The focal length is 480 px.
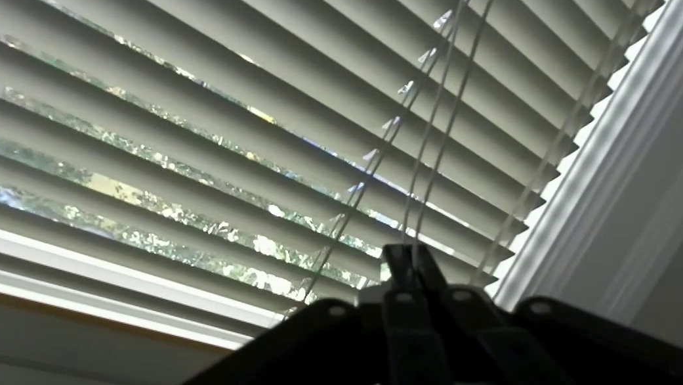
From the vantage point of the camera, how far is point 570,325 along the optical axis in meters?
0.113

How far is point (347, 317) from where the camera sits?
0.115 metres

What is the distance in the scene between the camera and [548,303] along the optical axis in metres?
0.122

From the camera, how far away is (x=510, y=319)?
0.401 feet

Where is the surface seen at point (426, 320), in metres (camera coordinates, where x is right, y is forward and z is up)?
(0.020, 0.115, -0.031)

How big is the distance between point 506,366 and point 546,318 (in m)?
0.030

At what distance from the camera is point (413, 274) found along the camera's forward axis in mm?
143

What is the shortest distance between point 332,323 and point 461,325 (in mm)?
31

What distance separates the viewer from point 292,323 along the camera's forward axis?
114mm

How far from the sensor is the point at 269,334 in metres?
0.109

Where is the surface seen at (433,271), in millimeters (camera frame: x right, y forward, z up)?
(28, 145, -24)

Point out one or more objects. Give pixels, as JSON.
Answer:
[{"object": "blinds", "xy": [325, 70]}, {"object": "cords", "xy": [451, 121]}]

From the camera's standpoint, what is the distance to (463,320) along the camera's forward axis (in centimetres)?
11.6
